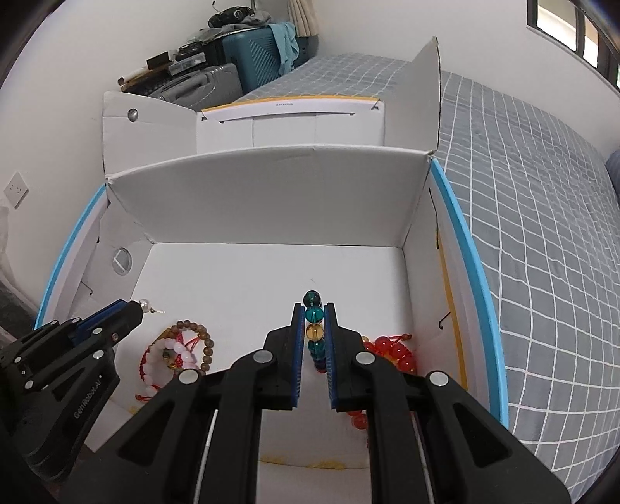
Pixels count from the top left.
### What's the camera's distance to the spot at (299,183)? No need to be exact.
194 millimetres.

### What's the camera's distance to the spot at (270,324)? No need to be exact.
212 millimetres.

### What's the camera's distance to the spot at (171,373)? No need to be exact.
180 millimetres.

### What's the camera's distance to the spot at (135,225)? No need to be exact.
241 millimetres.

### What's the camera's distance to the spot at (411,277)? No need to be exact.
218 millimetres.

